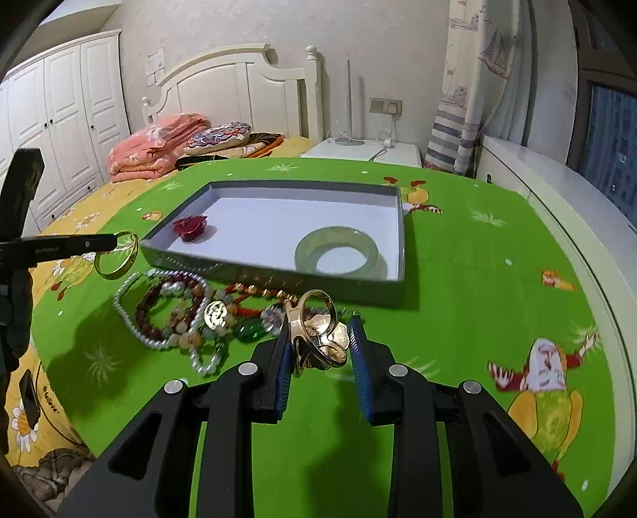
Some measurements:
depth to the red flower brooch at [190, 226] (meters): 0.279
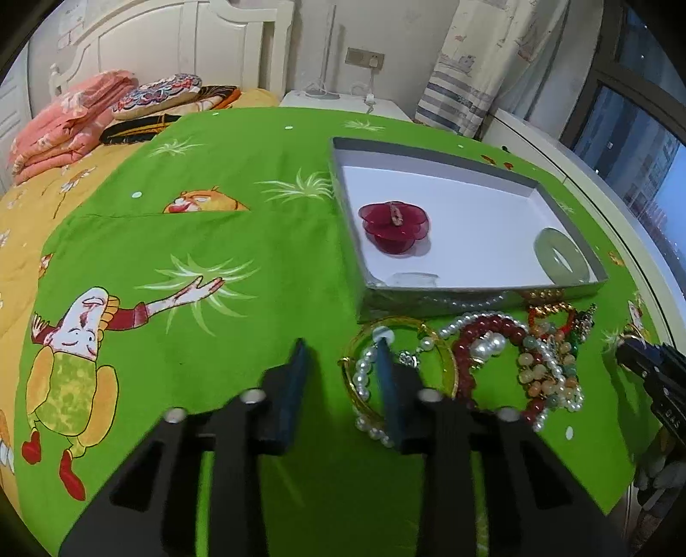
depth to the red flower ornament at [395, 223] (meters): 0.166
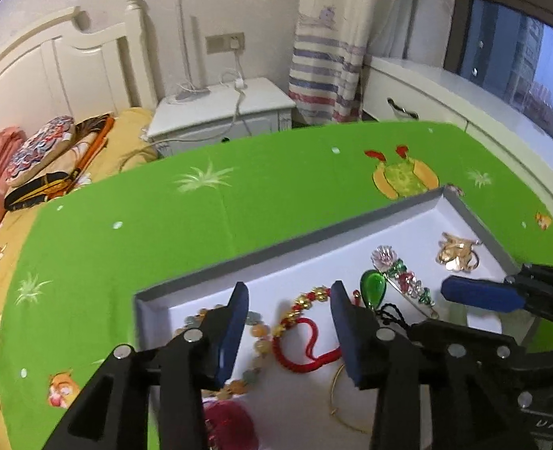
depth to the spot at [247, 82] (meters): 0.986
